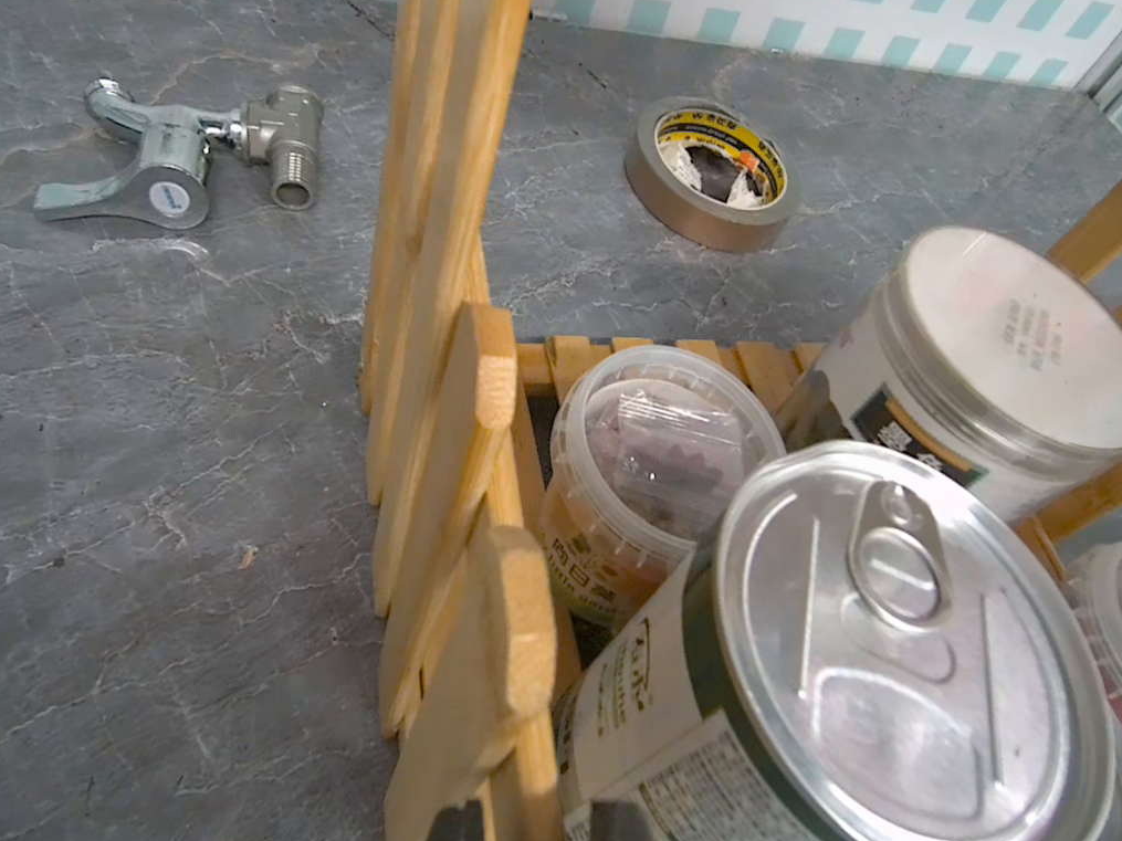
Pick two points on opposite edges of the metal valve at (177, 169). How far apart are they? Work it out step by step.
True size ~ 5.3 cm
Opposite edges: (175, 229), (180, 105)
Size in the image = sqrt((180 - 175)**2 + (229 - 105)**2) = 124 px
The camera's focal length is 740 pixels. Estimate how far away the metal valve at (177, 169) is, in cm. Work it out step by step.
Distance = focal length * true size / size in the image = 740 * 5.3 / 124 = 31.6 cm
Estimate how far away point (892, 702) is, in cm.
11.9
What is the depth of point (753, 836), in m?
0.118
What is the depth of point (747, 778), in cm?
11.5
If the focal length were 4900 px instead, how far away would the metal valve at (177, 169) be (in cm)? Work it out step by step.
Distance = focal length * true size / size in the image = 4900 * 5.3 / 124 = 209.4 cm
